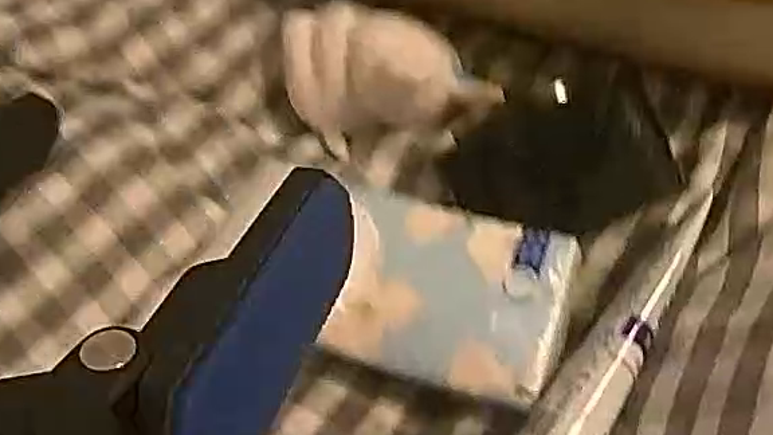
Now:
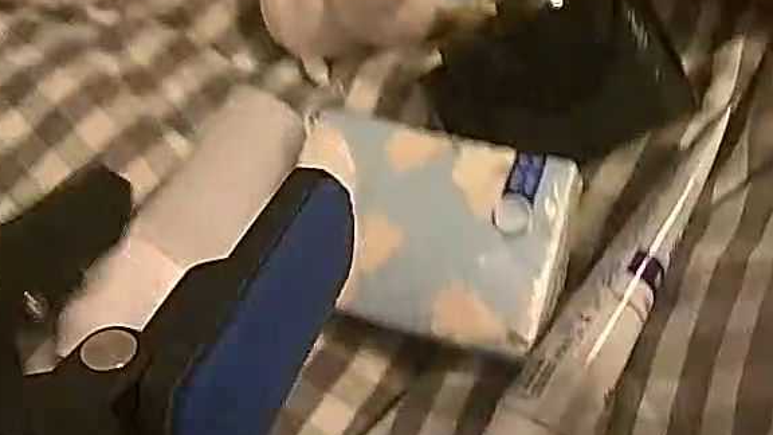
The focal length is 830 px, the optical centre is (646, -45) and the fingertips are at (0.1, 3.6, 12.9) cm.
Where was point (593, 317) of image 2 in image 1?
[590, 374]
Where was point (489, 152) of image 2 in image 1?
[498, 227]
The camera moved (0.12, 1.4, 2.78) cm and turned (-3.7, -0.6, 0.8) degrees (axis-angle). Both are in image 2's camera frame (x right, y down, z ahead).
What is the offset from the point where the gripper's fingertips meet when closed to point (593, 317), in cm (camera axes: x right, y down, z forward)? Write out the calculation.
Same point in image 1: (590, 374)
Lens distortion: too large to triangulate
Depth ≈ 17.4 cm
Right of the camera ≈ -1.2 cm
Down from the camera ≈ 8.2 cm
Offset = (right, down, depth) - fingertips = (-1.2, 8.2, 17.4) - (0.1, 3.6, 12.9) = (-1.3, 4.6, 4.5) cm
Between the fingers? no
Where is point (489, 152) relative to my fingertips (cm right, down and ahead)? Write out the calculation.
Same point in image 1: (498, 227)
Lens distortion: too large to triangulate
Depth ≈ 20.3 cm
Right of the camera ≈ -4.0 cm
Down from the camera ≈ 5.0 cm
Offset = (right, down, depth) - fingertips = (-4.0, 5.0, 20.3) - (0.1, 3.6, 12.9) = (-4.1, 1.4, 7.4) cm
Between the fingers? no
